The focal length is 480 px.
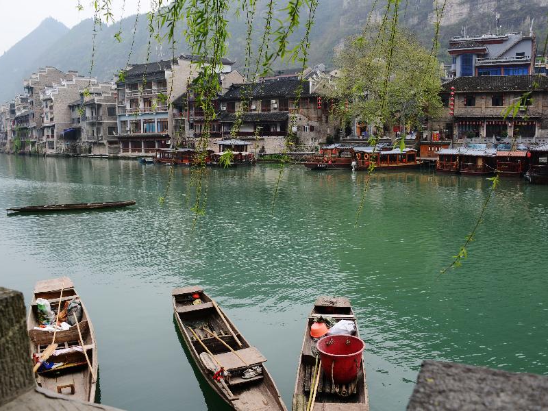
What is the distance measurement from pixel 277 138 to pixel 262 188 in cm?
2793

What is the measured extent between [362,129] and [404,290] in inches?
2259

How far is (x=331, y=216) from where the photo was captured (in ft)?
96.6

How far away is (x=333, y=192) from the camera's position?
39277 mm

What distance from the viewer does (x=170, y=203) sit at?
34.6m

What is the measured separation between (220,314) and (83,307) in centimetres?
369

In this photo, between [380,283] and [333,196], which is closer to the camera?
[380,283]

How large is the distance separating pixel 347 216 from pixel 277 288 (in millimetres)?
13515

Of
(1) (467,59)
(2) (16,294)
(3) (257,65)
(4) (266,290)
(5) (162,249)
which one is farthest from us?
(1) (467,59)

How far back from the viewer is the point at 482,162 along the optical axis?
49968 mm

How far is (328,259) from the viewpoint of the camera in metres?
20.3

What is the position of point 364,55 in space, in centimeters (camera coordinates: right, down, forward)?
(1104, -1821, 5879)

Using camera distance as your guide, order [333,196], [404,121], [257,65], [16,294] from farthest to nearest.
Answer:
[404,121], [333,196], [257,65], [16,294]

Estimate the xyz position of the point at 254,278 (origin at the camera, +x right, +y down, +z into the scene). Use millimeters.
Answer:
(-732, 2728, 18024)

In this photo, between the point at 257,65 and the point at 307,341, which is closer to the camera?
the point at 257,65

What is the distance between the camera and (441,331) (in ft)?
44.3

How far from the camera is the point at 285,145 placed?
621 centimetres

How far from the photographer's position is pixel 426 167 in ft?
192

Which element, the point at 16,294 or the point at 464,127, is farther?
the point at 464,127

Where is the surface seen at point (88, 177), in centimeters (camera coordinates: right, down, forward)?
(-2095, -321, 5426)

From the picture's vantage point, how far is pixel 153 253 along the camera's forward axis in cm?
2160

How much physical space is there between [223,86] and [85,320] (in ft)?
228

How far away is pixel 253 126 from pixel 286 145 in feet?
211
